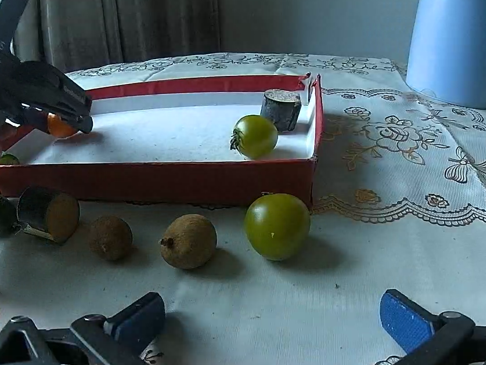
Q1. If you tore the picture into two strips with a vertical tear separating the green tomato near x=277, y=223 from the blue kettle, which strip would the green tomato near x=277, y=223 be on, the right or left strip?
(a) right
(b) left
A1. b

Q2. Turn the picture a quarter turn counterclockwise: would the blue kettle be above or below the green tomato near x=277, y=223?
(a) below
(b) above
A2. b

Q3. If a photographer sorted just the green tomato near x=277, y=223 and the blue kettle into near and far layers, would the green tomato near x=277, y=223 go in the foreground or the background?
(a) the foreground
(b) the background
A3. a

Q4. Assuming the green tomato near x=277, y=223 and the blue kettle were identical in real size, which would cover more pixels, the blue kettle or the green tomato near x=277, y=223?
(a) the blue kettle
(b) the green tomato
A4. b

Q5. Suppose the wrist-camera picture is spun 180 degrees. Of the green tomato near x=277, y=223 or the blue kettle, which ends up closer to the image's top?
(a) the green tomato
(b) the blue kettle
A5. a

